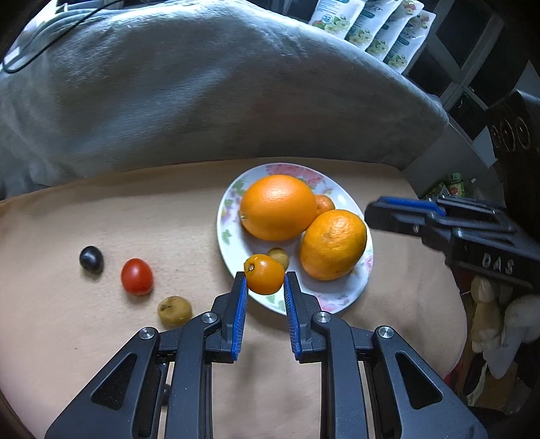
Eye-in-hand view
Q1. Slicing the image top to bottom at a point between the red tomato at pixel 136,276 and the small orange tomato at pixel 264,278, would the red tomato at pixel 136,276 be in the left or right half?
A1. Left.

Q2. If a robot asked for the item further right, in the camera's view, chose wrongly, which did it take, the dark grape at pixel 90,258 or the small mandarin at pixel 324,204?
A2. The dark grape.

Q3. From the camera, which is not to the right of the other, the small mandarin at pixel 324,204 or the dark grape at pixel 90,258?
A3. The dark grape.

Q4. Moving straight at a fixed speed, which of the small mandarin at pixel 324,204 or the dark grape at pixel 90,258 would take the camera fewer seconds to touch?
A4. The dark grape.

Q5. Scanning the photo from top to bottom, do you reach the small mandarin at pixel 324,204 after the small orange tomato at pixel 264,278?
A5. No.

